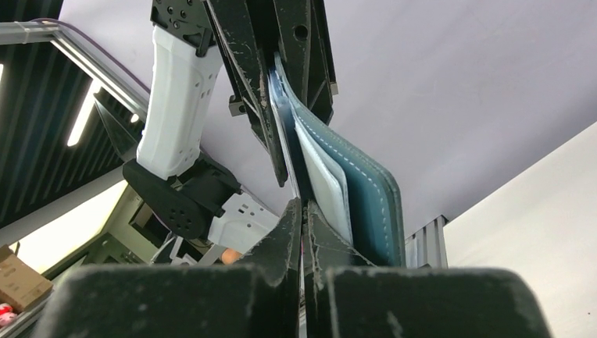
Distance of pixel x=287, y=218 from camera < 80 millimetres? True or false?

False

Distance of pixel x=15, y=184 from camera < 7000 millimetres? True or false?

True

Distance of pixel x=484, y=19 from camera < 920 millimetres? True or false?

True

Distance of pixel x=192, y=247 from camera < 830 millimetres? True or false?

True

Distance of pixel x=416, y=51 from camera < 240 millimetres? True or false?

False

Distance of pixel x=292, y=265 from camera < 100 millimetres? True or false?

True

